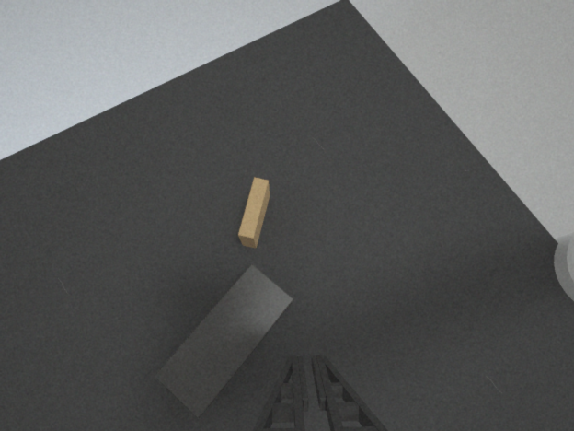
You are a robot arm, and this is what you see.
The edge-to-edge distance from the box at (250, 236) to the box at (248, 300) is 2.4 centimeters.
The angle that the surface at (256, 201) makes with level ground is 1 deg.
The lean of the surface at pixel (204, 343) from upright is 90 deg.
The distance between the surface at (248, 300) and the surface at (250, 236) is 5.8 centimeters.
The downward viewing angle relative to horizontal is 72 deg.
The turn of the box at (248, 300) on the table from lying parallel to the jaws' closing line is 50 deg.
